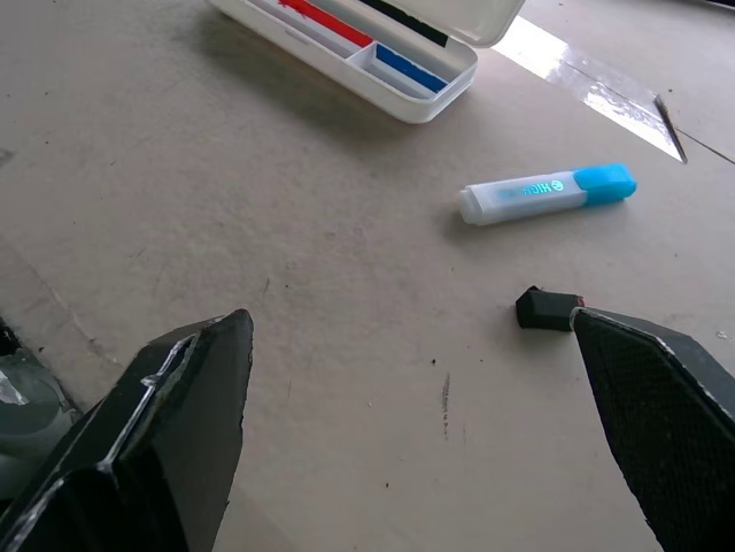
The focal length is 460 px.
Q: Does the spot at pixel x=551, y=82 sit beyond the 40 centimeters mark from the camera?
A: no
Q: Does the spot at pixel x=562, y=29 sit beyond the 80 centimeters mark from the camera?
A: no
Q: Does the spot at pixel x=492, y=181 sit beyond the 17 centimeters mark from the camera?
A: yes
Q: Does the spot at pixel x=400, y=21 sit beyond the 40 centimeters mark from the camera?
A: no
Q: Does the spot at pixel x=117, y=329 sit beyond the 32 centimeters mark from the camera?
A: no
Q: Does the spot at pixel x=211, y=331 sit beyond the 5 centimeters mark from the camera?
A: yes
